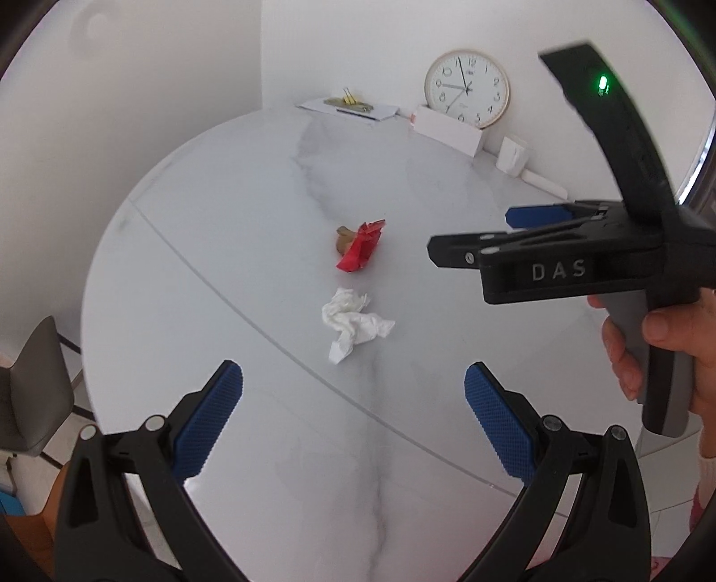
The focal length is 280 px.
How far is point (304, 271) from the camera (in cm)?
34.6
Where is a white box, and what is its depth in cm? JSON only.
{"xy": [447, 127], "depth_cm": 61.2}
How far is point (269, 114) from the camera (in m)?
0.698
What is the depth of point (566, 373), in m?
0.287
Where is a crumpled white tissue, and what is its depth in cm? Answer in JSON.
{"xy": [353, 324], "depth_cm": 28.7}
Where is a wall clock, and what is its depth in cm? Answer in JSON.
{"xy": [466, 87], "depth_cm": 55.8}
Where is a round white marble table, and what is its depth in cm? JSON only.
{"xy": [223, 246], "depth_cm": 36.0}
